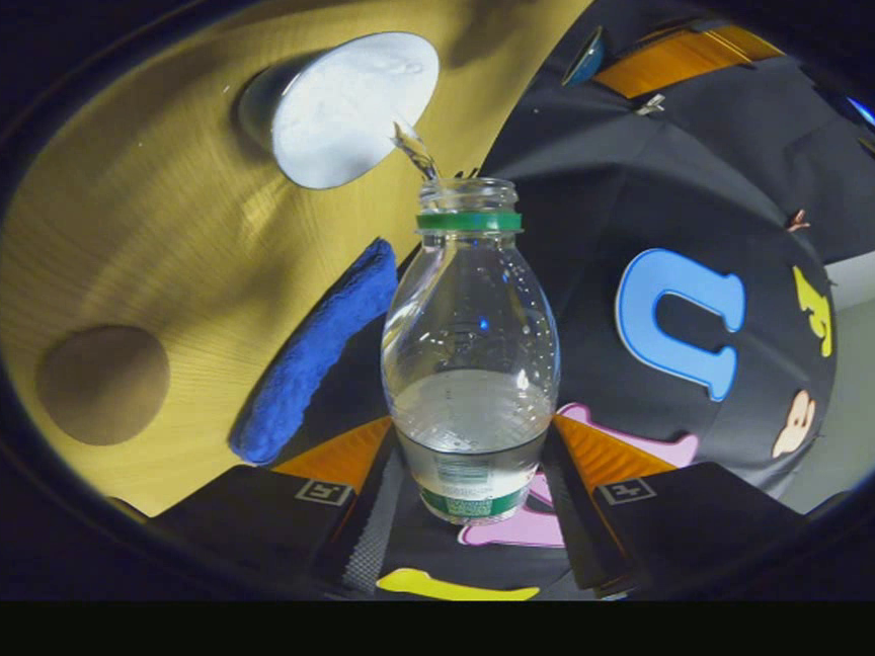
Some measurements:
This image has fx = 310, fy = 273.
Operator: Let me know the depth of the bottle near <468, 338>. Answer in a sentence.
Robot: The bottle near <468, 338> lies at roughly 3.8 in from the camera.
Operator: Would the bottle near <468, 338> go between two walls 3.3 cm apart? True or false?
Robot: False.
